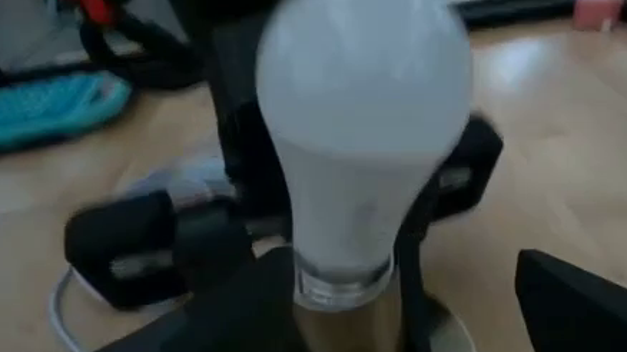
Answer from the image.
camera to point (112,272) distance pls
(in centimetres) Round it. Around 19 centimetres.
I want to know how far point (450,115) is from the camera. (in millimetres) Around 99 millimetres.
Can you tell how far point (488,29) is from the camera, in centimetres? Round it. Around 54 centimetres.
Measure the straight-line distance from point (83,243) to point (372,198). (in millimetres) Around 125 millimetres.
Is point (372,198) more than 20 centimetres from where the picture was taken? No.
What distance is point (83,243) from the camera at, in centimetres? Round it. Around 18 centimetres.
